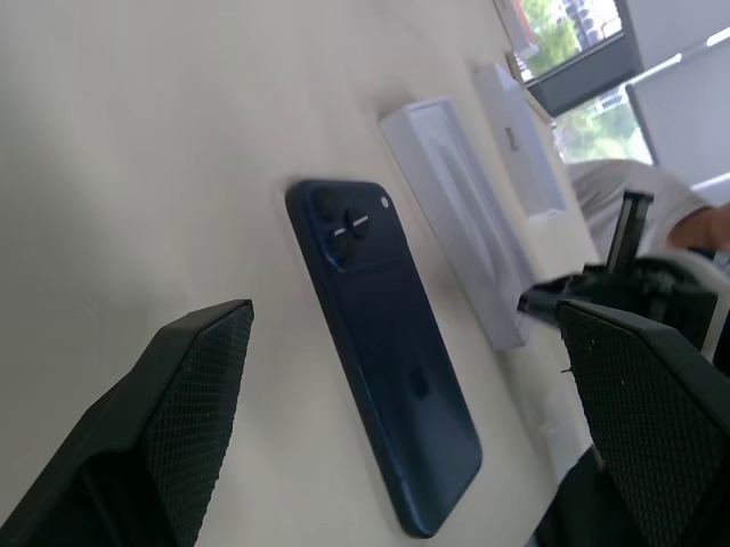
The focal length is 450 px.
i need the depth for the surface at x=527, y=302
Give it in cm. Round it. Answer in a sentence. Along the camera's viewing axis, the surface at x=527, y=302 is 22 centimeters out.
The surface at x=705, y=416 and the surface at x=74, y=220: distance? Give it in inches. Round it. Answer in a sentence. distance from the surface at x=705, y=416 to the surface at x=74, y=220 is roughly 5 inches
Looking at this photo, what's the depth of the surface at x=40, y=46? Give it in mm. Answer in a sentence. From the lens, the surface at x=40, y=46 is about 113 millimeters away.
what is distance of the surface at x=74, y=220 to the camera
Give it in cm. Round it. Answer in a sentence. The distance from the camera to the surface at x=74, y=220 is 11 centimeters.
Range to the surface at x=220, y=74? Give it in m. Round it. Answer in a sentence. Looking through the camera, the surface at x=220, y=74 is about 0.16 meters away.
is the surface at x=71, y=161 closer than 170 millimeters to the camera yes
